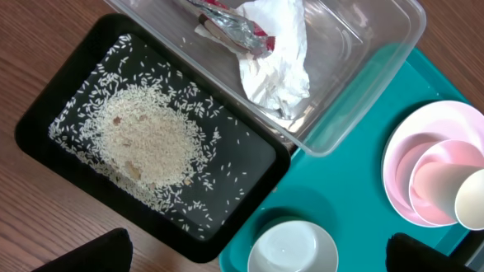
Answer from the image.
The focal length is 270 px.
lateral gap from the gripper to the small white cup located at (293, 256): right 1.9in
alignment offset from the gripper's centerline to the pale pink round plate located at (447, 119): right 10.7in and down 2.3in
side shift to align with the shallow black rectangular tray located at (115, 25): left 6.8in
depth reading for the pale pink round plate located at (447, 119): 15.2in
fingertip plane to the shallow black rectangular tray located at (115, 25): 10.9in
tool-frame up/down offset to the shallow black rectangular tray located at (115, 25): up 2.6in
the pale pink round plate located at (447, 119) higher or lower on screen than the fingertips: higher
